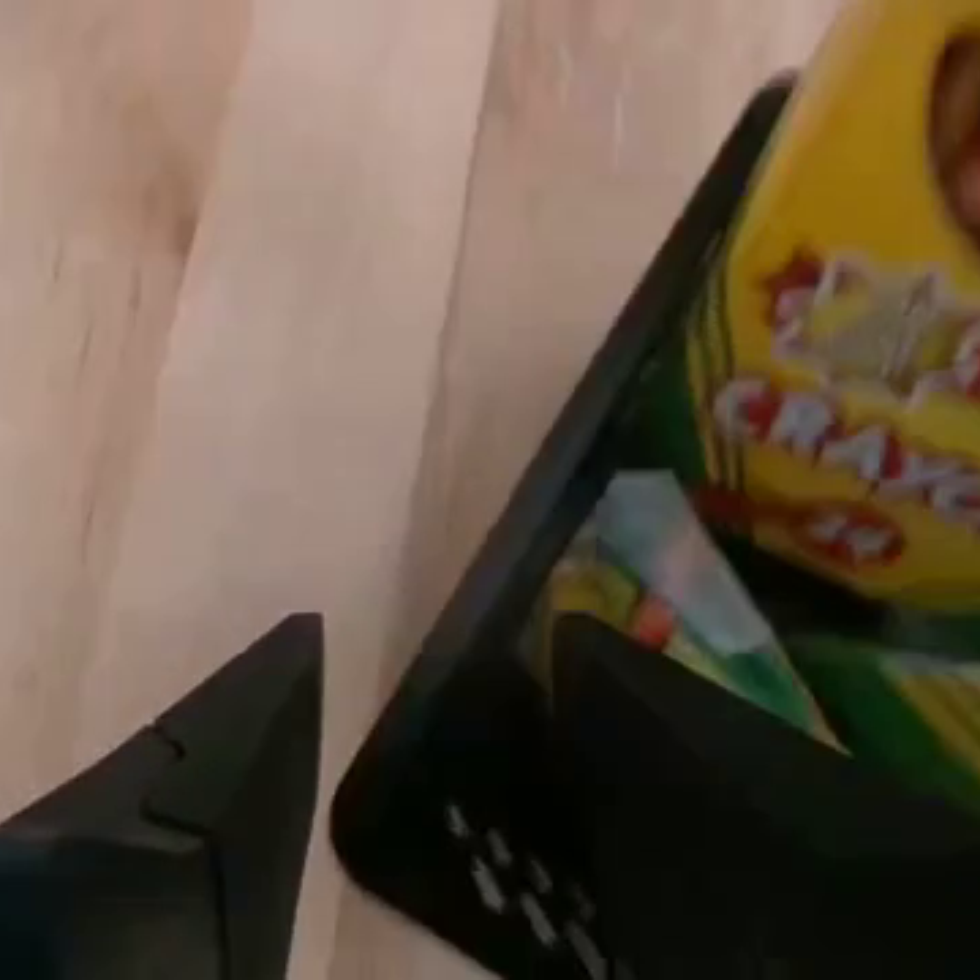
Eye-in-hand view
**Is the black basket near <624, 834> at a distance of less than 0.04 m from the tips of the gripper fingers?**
Yes.

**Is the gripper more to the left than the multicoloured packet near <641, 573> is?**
Yes.

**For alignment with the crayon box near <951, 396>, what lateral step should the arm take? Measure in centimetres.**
I'd say 3.9 cm to the right.

